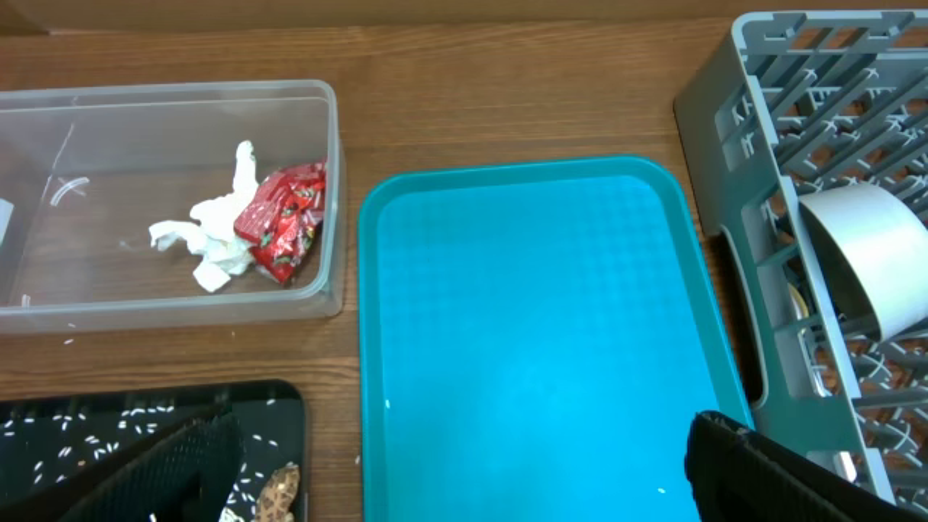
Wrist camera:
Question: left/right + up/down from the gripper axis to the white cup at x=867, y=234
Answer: right: 26.1 centimeters, down: 4.5 centimeters

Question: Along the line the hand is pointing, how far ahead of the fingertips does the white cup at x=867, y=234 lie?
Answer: 20.9 centimeters

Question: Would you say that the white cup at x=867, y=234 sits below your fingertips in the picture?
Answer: no

